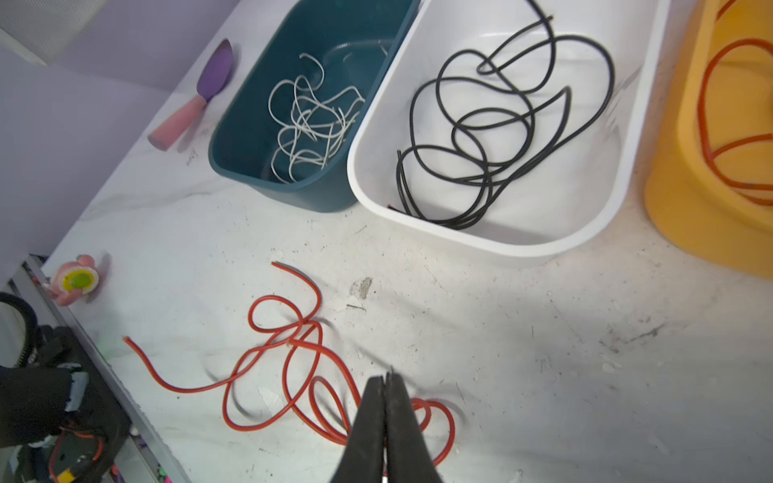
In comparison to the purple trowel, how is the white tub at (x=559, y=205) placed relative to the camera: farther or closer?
closer
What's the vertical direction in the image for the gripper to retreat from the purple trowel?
down
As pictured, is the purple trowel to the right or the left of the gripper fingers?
left
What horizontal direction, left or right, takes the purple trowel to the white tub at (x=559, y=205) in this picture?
right
